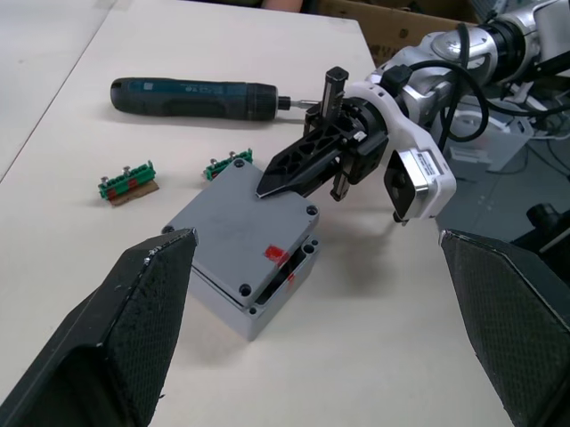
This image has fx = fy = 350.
Operator: Give the depth of the spot at pixel column 400, row 140 relative to the camera.
a) 17.1 in
b) 30.6 in
c) 9.5 in
Robot: c
Operator: Depth to the lid at pixel column 245, row 228, please.
a) 64.7 in
b) 8.4 in
c) 32.7 in
d) 16.6 in
Robot: b
Operator: How far away does the box at pixel column 259, row 298 sit from the point where this was shot?
a) 3.7 in
b) 1.7 in
c) 7.9 in
Robot: c
